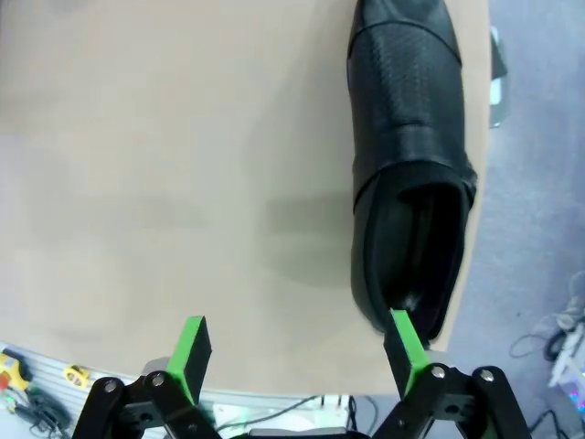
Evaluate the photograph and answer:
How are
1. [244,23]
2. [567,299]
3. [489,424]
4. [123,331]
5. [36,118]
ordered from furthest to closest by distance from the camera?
1. [567,299]
2. [123,331]
3. [36,118]
4. [244,23]
5. [489,424]

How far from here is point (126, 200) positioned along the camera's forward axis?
0.881 ft

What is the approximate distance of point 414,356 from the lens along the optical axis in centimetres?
10.2

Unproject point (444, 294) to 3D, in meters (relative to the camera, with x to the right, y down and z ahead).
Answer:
(0.096, 0.044, 0.193)

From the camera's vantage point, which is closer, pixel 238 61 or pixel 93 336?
pixel 238 61

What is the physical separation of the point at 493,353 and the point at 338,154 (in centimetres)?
171.7

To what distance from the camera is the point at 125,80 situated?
0.761 ft

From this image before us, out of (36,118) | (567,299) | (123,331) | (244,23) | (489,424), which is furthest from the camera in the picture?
(567,299)

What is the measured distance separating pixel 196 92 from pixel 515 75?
1262 millimetres

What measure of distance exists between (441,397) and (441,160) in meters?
0.12

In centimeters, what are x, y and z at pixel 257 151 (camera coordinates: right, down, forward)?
(-2.7, -5.6, 25.1)

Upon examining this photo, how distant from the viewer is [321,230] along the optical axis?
271mm

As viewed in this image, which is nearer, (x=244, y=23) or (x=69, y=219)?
(x=244, y=23)

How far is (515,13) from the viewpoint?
876 millimetres

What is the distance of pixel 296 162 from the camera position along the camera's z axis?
0.828 feet

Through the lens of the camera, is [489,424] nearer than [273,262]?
Yes

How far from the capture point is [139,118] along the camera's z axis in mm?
243

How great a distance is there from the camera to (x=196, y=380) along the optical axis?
0.11 meters

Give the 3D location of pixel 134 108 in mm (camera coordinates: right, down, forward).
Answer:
(-130, -95, 240)

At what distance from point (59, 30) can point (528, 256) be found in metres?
1.66

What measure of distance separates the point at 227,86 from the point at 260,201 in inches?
3.73

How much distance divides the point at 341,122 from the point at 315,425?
51.9 centimetres

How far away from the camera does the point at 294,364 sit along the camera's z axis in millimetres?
326
